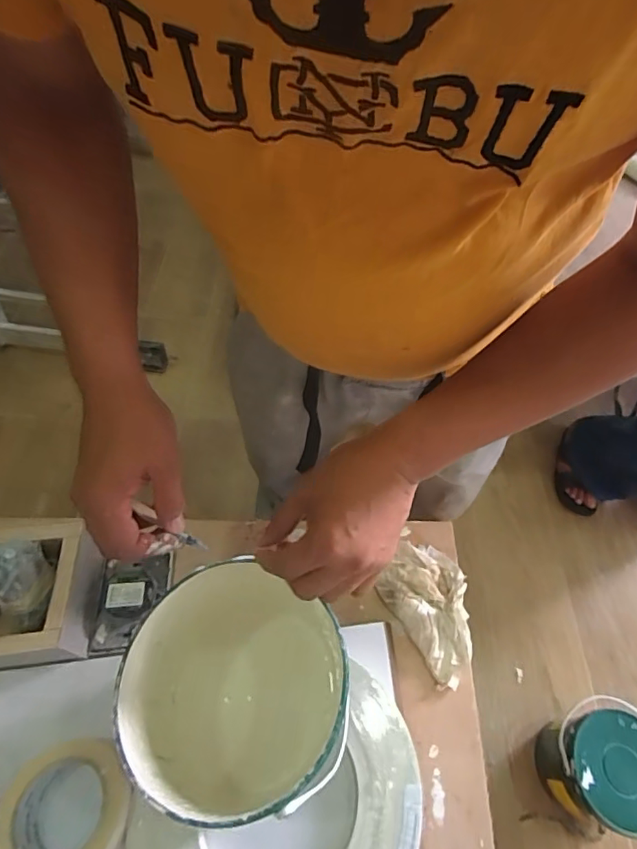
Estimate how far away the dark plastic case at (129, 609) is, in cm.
60.8
